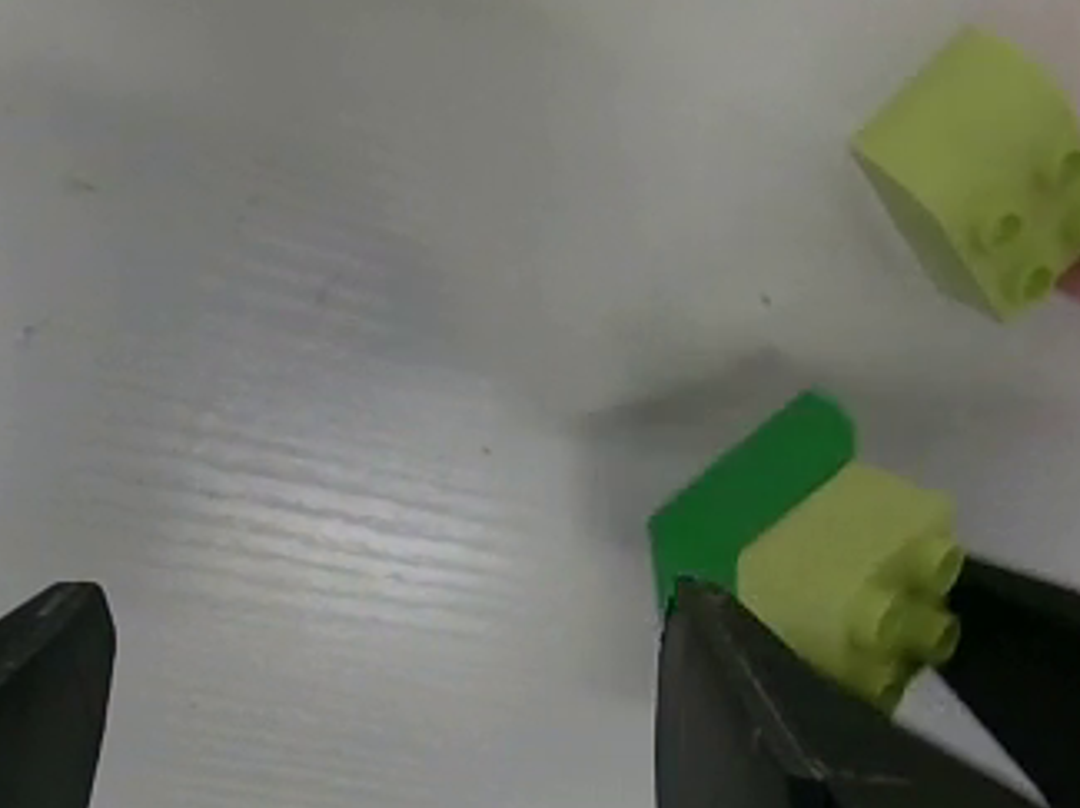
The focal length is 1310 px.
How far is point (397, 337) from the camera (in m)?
0.238
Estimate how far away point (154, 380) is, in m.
0.227
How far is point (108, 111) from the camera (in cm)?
20.3
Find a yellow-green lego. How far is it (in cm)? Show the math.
Location: (988, 177)
Opposite edges: (911, 81), (1066, 268)
Size in pixels = √((1066 − 911)² + (268 − 81)²) = 243 px
Actual size ≈ 4.9 cm
Distance from the camera = focal length × actual size / size in pixels = 1310 × 4.9 / 243 = 26.4 cm
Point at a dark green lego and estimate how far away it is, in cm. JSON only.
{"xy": [802, 447], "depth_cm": 23.5}
